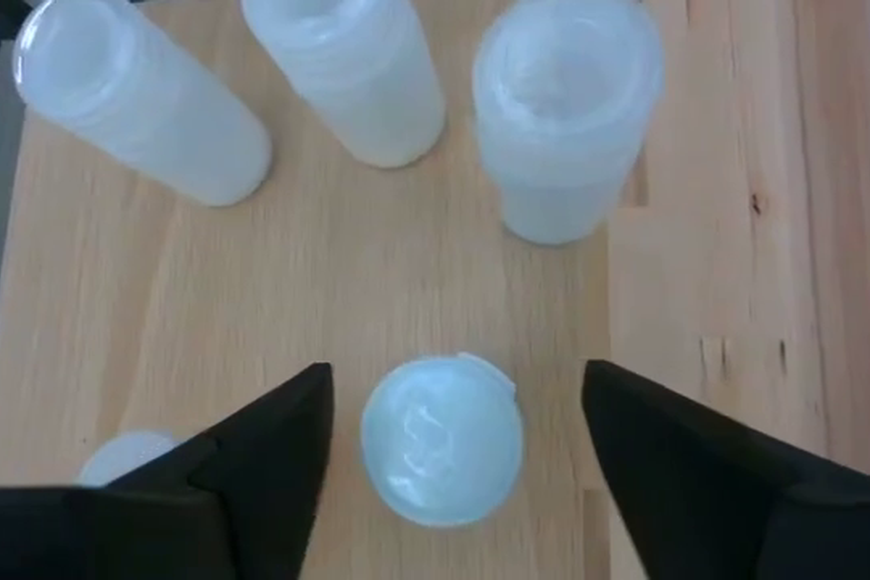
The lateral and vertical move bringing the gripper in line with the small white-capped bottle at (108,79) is three inches to the left and two inches up.
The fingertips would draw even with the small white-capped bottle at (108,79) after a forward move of one inch.
